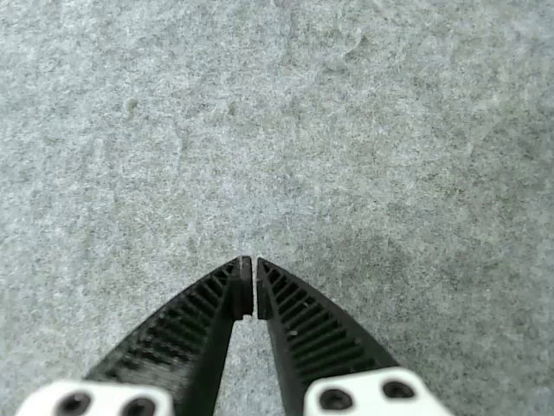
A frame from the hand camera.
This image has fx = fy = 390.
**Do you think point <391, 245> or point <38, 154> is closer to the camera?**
Point <391, 245> is closer to the camera.

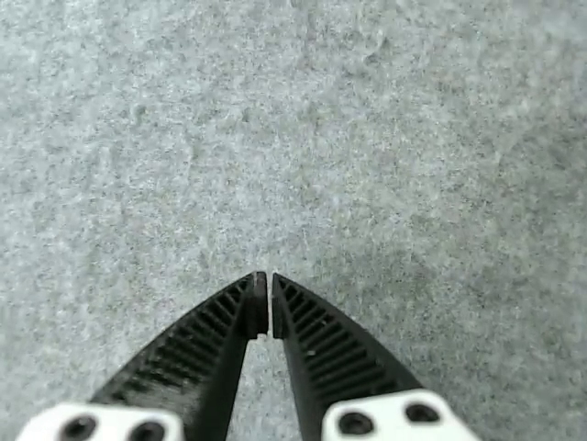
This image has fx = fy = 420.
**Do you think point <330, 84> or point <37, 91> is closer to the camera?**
Point <330, 84> is closer to the camera.

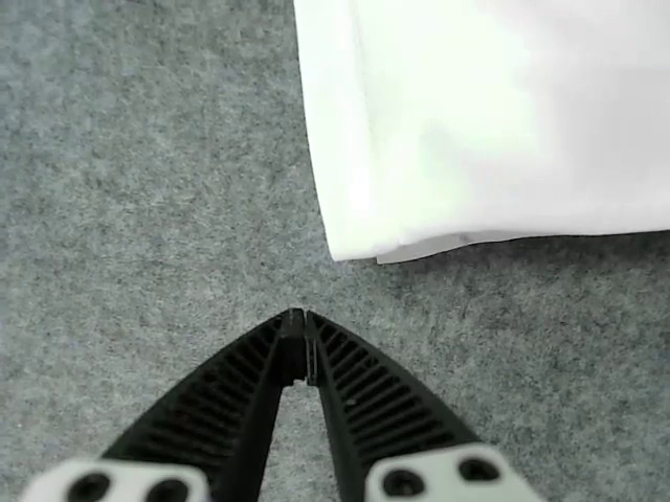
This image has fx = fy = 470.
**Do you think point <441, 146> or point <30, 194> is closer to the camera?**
Point <441, 146> is closer to the camera.

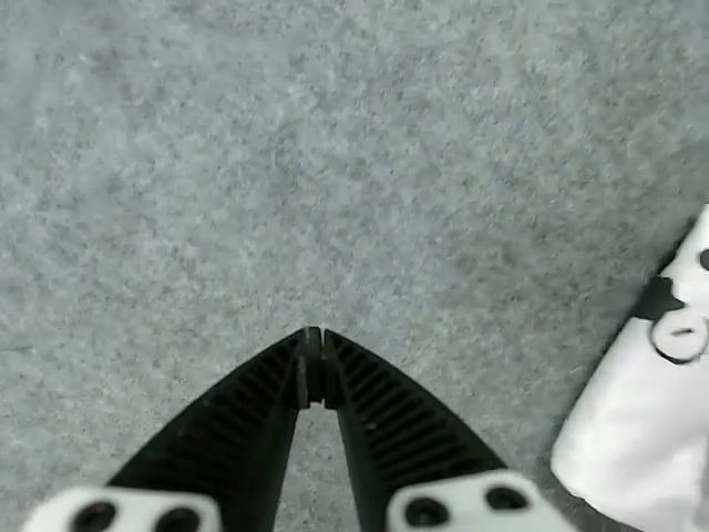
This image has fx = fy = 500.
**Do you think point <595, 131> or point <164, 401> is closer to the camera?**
Point <595, 131> is closer to the camera.

